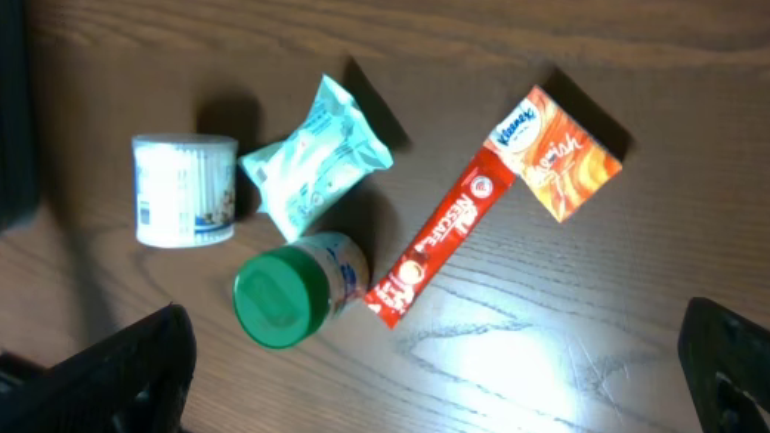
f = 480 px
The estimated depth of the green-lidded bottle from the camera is 12.2 inches.
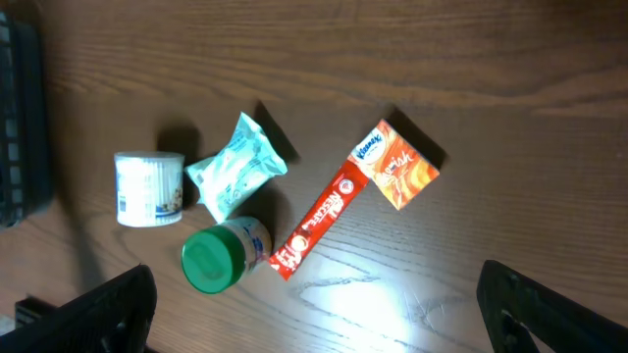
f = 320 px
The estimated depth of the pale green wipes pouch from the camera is 14.4 inches.
